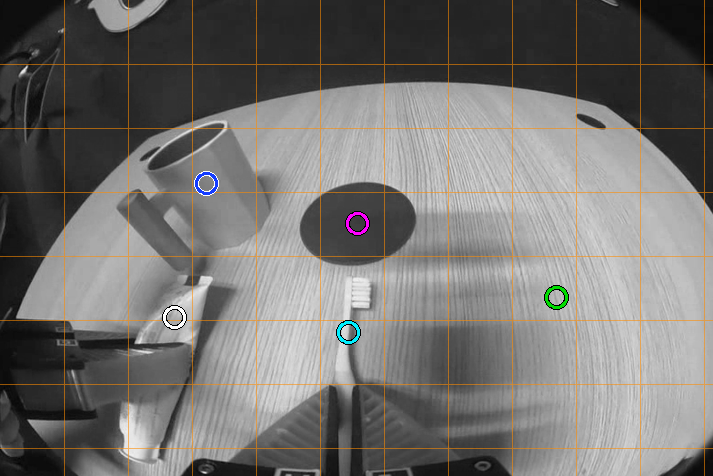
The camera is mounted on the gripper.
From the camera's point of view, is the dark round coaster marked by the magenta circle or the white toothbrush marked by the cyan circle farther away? the dark round coaster
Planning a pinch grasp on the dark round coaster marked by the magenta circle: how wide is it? 3.7 in
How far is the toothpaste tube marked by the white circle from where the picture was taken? 6.4 in
